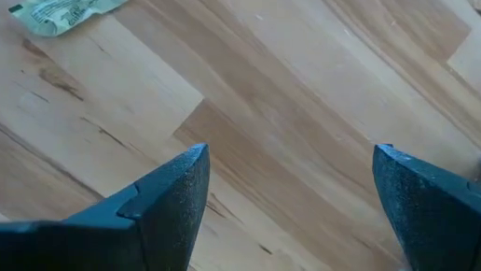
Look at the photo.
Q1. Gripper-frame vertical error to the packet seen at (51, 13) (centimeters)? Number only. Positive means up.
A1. 4.3

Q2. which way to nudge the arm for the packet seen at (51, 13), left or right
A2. left

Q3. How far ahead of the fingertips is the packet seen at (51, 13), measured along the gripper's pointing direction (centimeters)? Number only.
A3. 9.4

